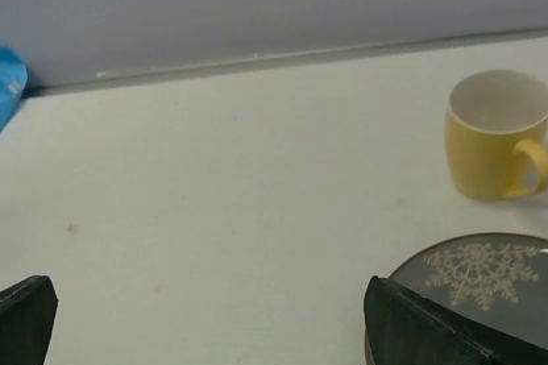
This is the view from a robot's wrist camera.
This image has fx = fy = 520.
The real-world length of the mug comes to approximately 11.2 centimetres.
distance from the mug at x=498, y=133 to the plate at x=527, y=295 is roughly 13.3 centimetres
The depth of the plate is 41.6 centimetres.
